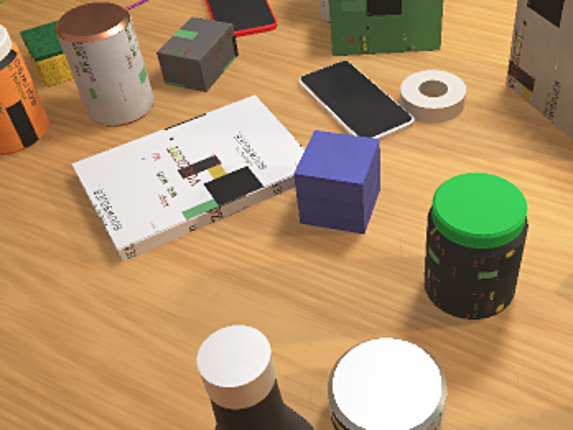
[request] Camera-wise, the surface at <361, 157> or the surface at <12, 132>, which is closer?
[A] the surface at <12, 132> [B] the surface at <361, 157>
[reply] [B] the surface at <361, 157>
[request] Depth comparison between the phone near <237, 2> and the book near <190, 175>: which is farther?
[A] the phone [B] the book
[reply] [A] the phone
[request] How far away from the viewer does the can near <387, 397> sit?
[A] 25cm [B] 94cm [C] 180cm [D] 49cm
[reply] [D] 49cm
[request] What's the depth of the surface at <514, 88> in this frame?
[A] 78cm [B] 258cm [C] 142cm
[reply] [A] 78cm
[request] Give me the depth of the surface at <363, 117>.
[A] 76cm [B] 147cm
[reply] [A] 76cm
